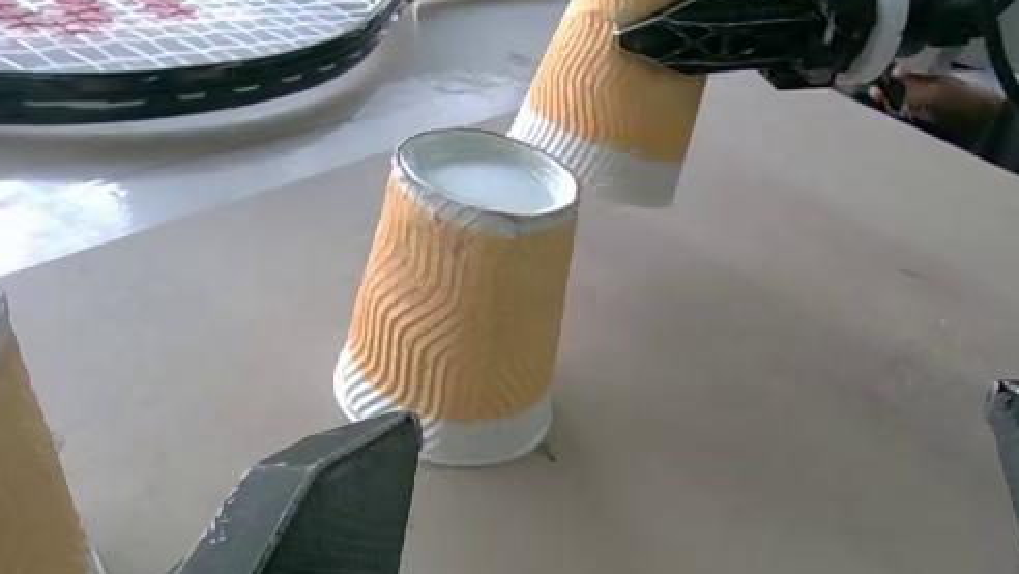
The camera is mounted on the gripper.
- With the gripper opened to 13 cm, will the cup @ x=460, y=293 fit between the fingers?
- yes
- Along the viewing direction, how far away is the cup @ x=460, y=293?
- 21.9 cm.
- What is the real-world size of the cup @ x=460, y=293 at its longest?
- About 9.9 cm.
